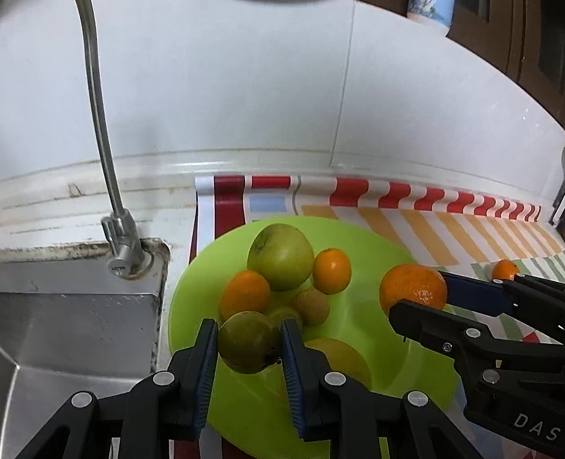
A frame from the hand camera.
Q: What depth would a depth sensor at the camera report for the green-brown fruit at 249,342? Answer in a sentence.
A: The estimated depth of the green-brown fruit at 249,342 from the camera is 4.1 inches.
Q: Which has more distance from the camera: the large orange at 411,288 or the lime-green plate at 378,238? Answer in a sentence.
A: Of the lime-green plate at 378,238 and the large orange at 411,288, the one farther from the camera is the lime-green plate.
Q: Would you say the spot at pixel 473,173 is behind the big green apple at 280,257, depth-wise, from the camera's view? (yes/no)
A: Yes.
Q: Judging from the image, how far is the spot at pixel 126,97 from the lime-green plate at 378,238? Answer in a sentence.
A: The straight-line distance between the spot at pixel 126,97 and the lime-green plate at 378,238 is 11.4 inches.
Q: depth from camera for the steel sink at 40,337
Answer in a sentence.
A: The distance from the camera to the steel sink at 40,337 comes out to 6.3 inches.
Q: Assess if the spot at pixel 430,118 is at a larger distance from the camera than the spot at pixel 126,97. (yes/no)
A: Yes.
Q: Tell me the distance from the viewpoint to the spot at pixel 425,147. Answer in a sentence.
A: The distance between the lens and the spot at pixel 425,147 is 13.1 inches.
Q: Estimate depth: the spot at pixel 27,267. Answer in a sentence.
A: The photo places the spot at pixel 27,267 at a depth of 8.3 inches.
